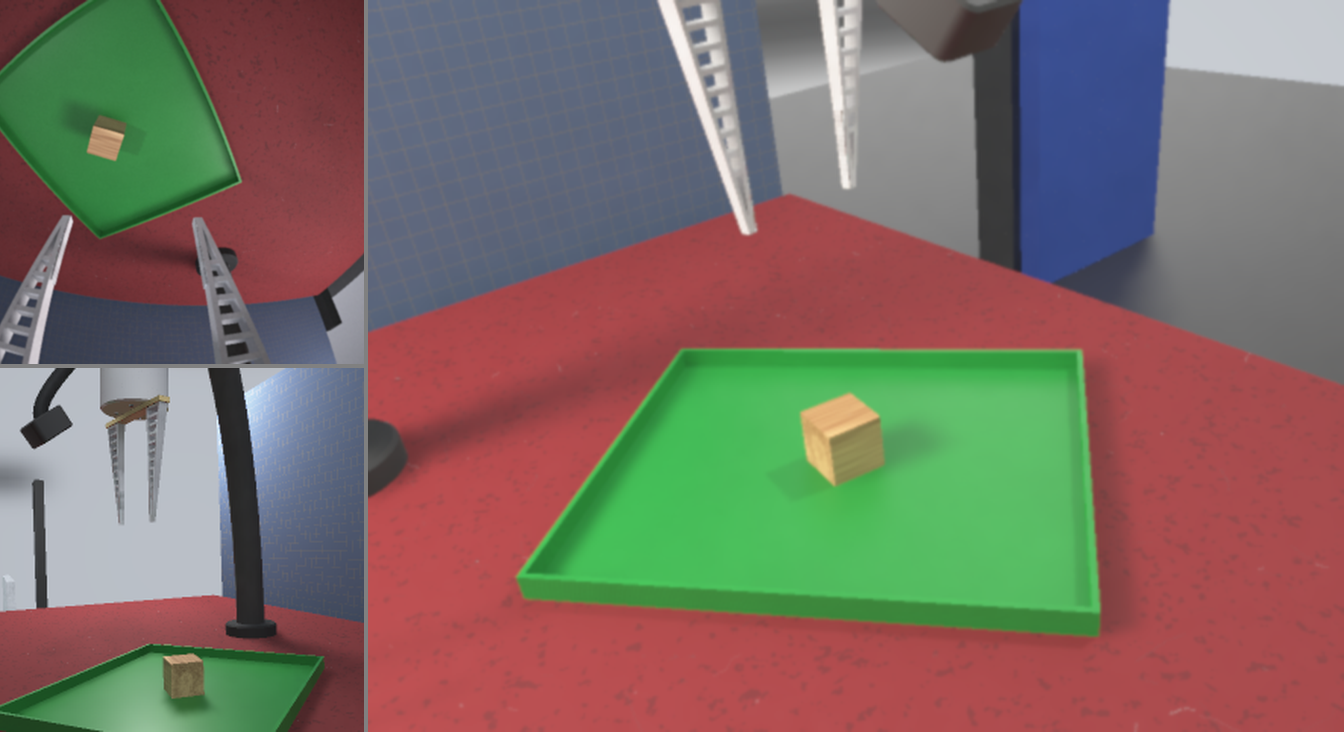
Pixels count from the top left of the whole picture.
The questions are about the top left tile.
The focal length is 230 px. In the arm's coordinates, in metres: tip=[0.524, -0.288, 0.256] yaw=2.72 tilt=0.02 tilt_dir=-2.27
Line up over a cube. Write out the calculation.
Cube: pixel (106, 137)
Spot straight below the gripper: (139, 108)
Error right in the image: about -0.035 m
Error up in the image: about -0.022 m
Image right, in the arm's axes = (cos(yaw), sin(yaw)) = (cos(2.72), sin(2.72)) = (-0.912, 0.409)
Image up, in the arm's axes = (-sin(yaw), cos(yaw)) = (-0.409, -0.912)
Move = error right * image right + error up * image up = -0.035 * (-0.912, 0.409) + (-0.022) * (-0.409, -0.912) = (0.041, 0.006) m
Target = tip + move = (0.524, -0.288) + (0.041, 0.006) = (0.565, -0.282) m
Distance to move = sqrt(0.041^2 + 0.006^2) = 0.041 m
Lined up already (within 0.02 m)? 0.041 >= 0.02, so no
